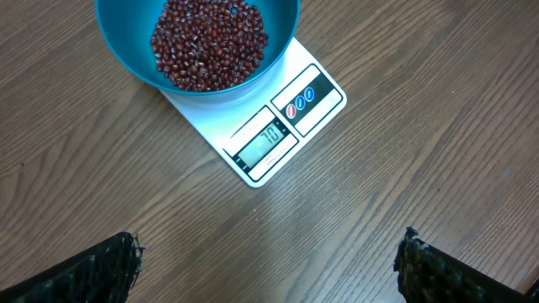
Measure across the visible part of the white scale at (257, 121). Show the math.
Actual size ≈ 14.9 cm
Opposite edges: (208, 141), (306, 51)
Apparent size = √((306 - 208)² + (141 - 51)²) = 133 px
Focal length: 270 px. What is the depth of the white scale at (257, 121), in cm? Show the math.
Depth = focal length × actual size / apparent size = 270 × 14.9 / 133 = 30.2 cm
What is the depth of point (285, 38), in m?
0.246
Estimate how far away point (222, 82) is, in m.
0.272
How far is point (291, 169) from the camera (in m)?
0.316
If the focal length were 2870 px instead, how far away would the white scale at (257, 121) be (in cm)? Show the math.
Depth = focal length × actual size / apparent size = 2870 × 14.9 / 133 = 321.5 cm
